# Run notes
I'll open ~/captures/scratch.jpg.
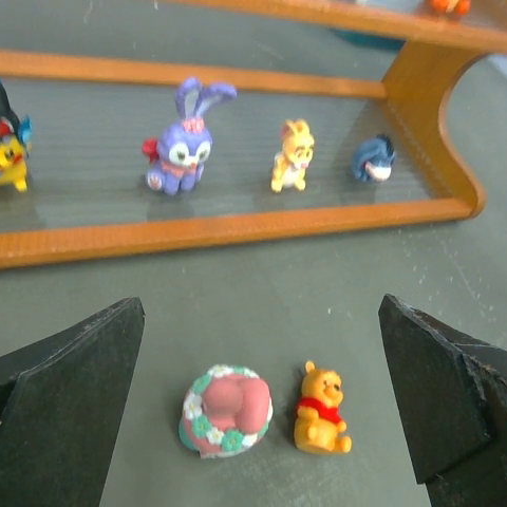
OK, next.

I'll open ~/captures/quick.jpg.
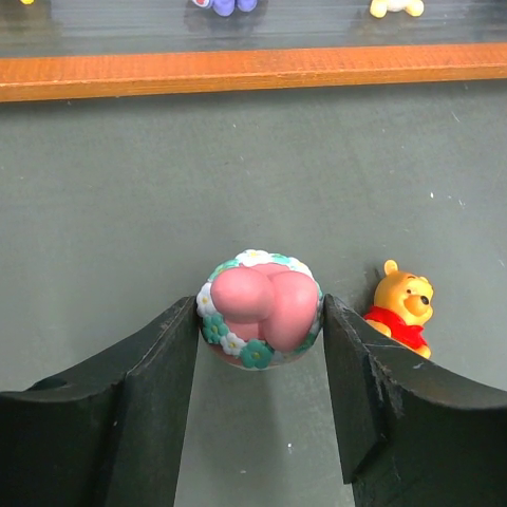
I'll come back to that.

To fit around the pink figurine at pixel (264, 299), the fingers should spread 4.1cm.
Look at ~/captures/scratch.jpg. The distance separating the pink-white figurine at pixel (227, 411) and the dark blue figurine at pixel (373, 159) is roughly 24.9cm.
